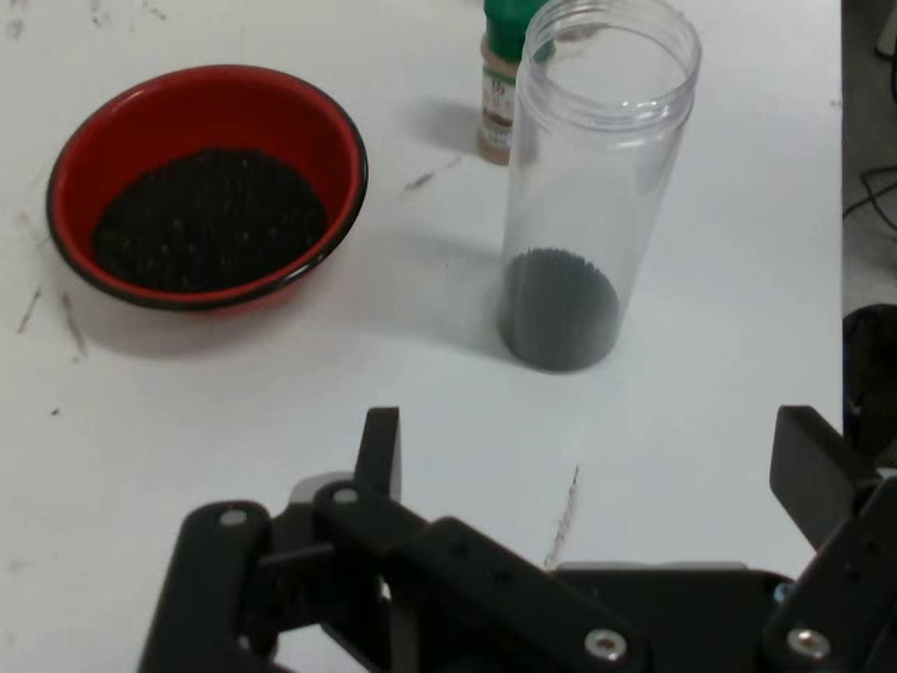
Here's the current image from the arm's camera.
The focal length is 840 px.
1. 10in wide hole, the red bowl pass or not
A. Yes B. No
A
